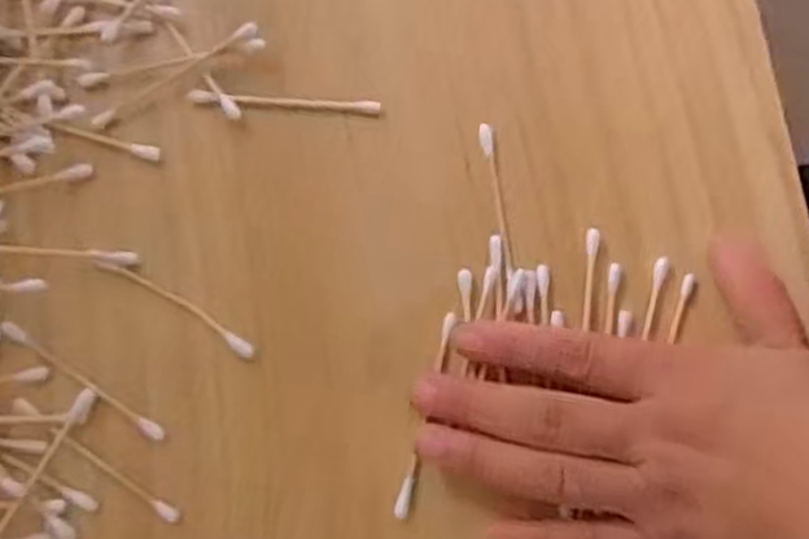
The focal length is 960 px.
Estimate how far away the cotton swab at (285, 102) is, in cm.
35.6
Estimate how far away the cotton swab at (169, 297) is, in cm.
34.4
